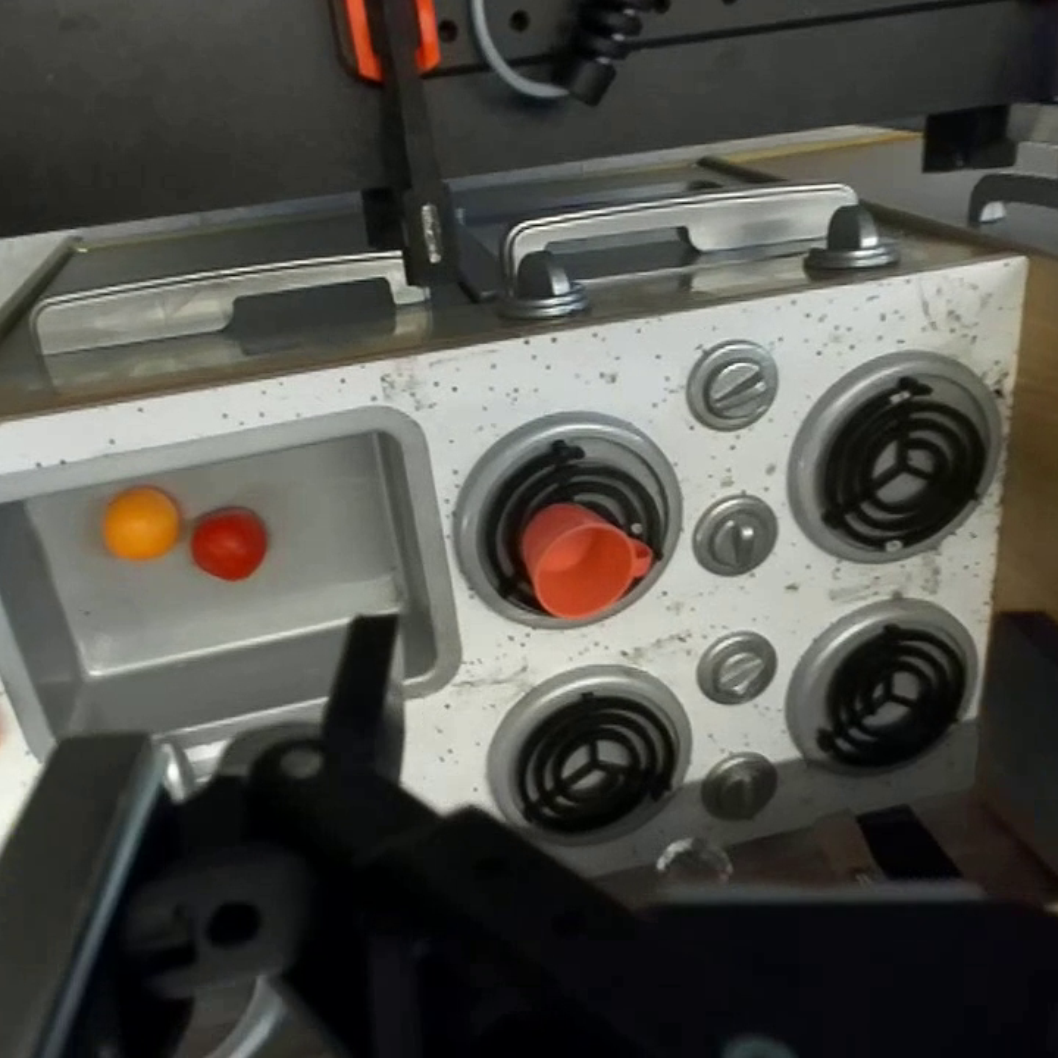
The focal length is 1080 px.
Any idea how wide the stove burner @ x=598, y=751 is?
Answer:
About 10.4 cm across.
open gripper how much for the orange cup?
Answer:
Around 6.2 cm across.
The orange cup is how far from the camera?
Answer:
The orange cup sits about 56.5 cm away.
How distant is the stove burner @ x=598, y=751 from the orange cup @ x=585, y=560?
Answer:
About 15.0 cm apart.
